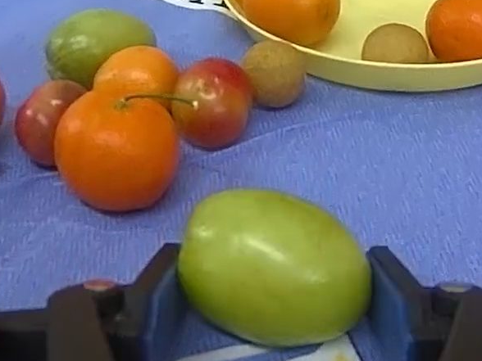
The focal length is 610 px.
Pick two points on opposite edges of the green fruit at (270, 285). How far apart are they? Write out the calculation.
Real size ≈ 3.2 cm
Edges: (254, 342), (297, 198)
Size in pixels = √((297 − 254)² + (342 − 198)²) = 150 px
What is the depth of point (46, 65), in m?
0.266
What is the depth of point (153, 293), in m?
0.108
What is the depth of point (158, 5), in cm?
31.3
